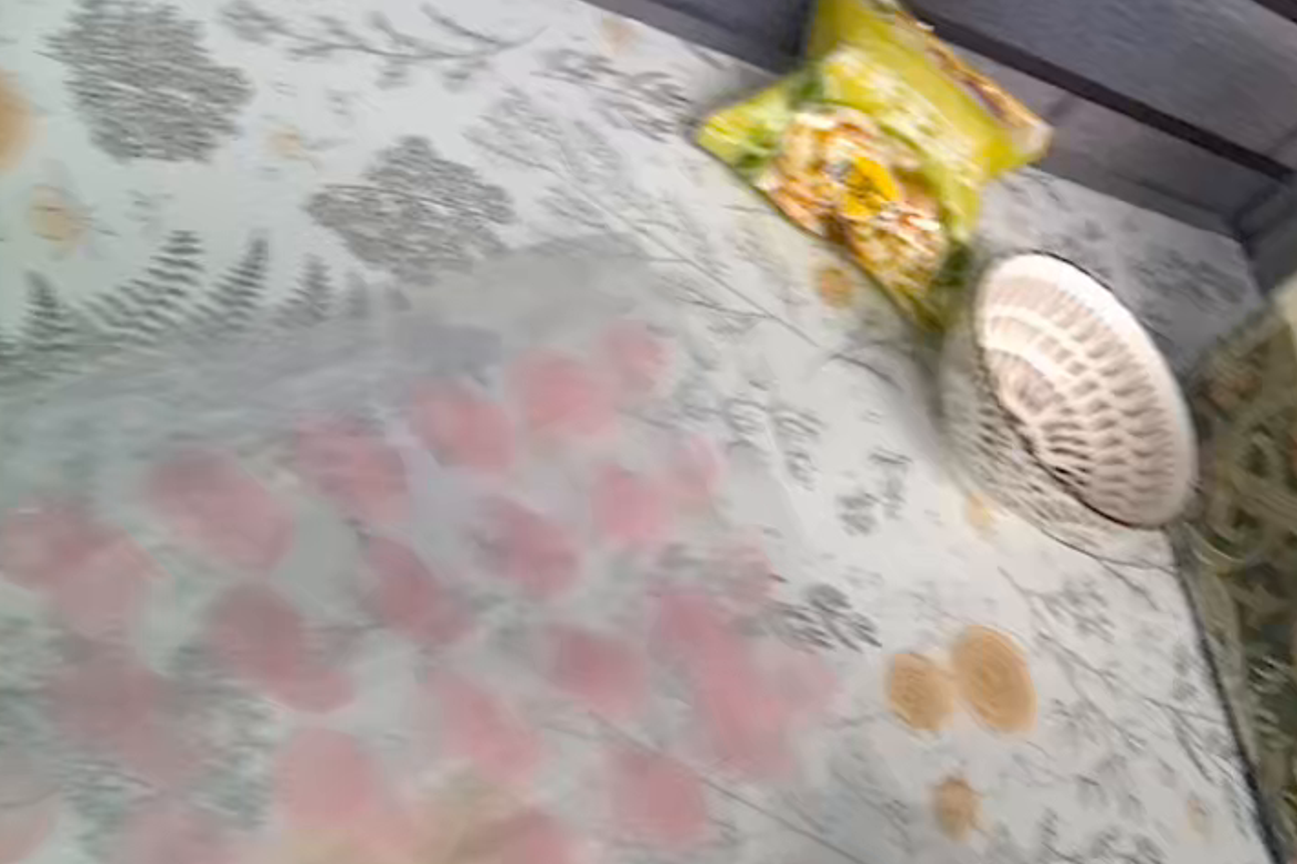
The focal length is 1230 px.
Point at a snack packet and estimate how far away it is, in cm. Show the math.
Pixel: (885, 141)
Edges: (813, 233), (954, 56)
Apparent size = √((954 - 813)² + (233 - 56)²) = 226 px
Physical size ≈ 9.3 cm
Distance from the camera = focal length · physical size / apparent size = 1230 · 9.3 / 226 = 50.6 cm
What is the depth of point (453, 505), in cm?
37.4
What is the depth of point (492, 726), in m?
0.351
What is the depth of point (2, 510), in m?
0.308
